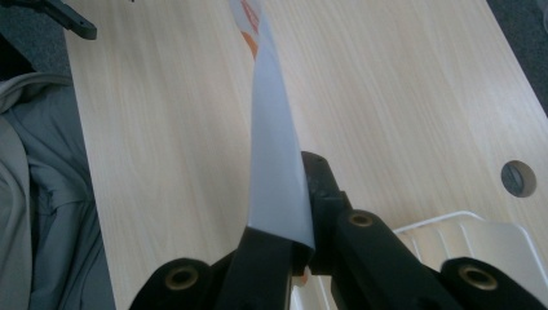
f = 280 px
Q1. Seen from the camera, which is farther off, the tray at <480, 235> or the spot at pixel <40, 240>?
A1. the spot at pixel <40, 240>

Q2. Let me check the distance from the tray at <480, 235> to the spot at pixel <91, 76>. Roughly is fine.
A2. 49 centimeters

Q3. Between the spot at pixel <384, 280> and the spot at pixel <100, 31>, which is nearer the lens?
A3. the spot at pixel <384, 280>

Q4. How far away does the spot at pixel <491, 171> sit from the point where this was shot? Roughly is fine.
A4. 37 centimeters

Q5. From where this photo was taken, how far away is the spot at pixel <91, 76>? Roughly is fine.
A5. 35 centimeters

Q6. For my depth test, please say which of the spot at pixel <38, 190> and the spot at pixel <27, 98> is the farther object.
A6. the spot at pixel <27, 98>

